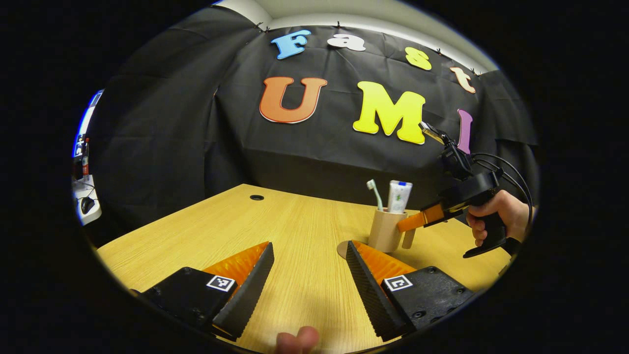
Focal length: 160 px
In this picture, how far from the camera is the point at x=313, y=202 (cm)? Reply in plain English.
Depth: 61.1 cm.
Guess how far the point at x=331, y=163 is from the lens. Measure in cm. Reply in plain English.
That's 63.9 cm.
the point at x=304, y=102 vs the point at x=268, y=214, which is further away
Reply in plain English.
I think the point at x=304, y=102.
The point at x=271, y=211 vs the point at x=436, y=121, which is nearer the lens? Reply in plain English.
The point at x=271, y=211 is the nearer one.
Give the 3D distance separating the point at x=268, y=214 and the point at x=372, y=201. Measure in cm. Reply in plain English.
My estimate is 46.7 cm.
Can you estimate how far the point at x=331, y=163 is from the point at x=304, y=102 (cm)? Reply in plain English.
approx 33.6 cm
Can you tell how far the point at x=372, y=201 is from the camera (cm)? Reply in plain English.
The camera is 67.8 cm from the point at x=372, y=201.
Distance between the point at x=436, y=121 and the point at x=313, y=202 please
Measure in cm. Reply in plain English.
Estimated: 78.5 cm.
